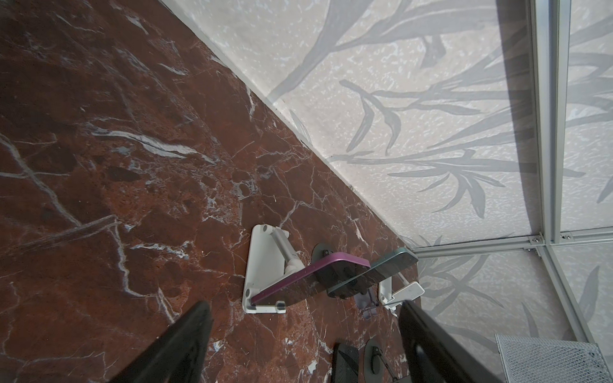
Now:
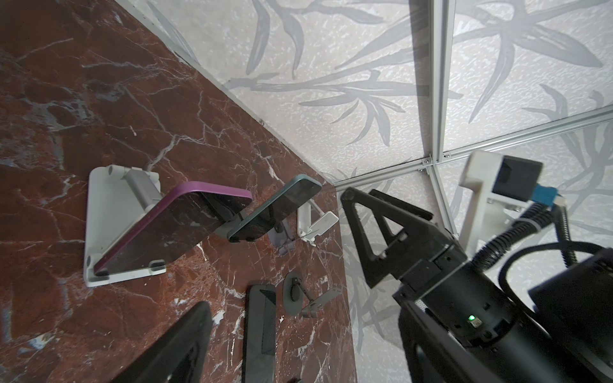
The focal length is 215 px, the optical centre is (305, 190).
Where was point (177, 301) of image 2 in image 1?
[287, 340]
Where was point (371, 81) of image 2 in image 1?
[465, 158]
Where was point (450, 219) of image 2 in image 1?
[581, 321]
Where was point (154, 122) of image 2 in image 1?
[285, 192]
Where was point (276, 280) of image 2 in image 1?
[359, 344]
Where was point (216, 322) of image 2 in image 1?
[310, 371]
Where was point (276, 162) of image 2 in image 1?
[362, 224]
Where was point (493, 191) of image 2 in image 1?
out of view
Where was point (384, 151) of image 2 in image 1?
[477, 223]
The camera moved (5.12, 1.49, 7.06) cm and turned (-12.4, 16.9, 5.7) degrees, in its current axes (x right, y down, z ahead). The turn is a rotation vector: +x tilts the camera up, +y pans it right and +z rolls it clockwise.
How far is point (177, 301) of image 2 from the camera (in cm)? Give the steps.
In image 1: (287, 340)
Lens distortion: small, but non-square pixels can throw off triangulation
Depth by eye ~ 26.6 cm
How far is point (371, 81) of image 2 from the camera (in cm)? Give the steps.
In image 1: (465, 158)
Lens distortion: small, but non-square pixels can throw off triangulation
Depth by eye ~ 47.8 cm
